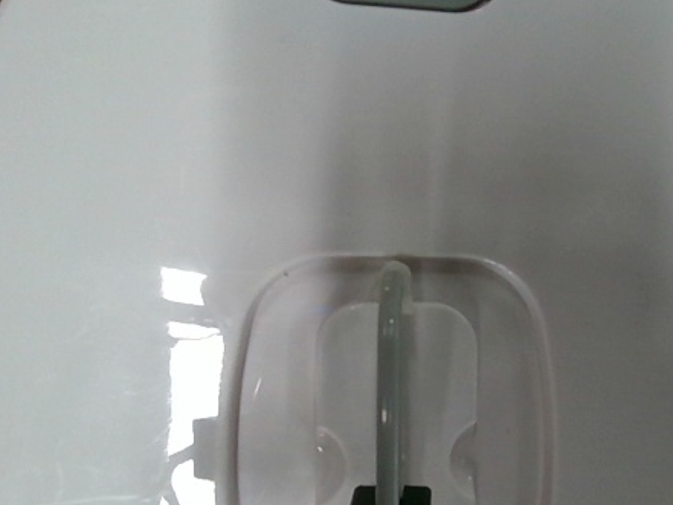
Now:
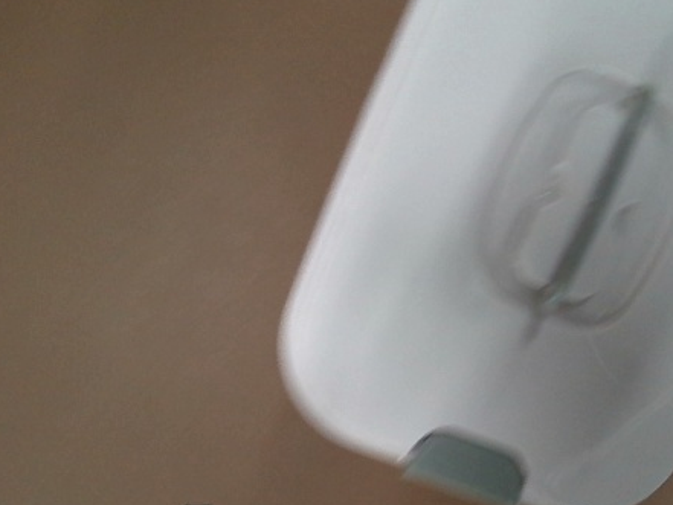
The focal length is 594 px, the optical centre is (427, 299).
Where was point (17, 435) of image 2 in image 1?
out of view
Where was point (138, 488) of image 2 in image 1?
out of view
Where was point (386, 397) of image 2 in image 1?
out of view
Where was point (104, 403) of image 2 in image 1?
out of view
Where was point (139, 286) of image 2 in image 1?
out of view
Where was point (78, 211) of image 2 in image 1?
out of view
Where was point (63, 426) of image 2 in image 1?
out of view
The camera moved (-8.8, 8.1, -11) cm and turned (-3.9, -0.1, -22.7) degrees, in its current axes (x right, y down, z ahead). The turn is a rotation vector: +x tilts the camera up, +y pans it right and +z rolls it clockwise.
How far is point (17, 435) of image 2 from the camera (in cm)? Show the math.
Same point in image 1: out of view, so can't triangulate
Depth by eye ≈ 37.6 cm
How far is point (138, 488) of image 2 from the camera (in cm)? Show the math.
Same point in image 1: out of view, so can't triangulate
Depth by eye ≈ 39.3 cm
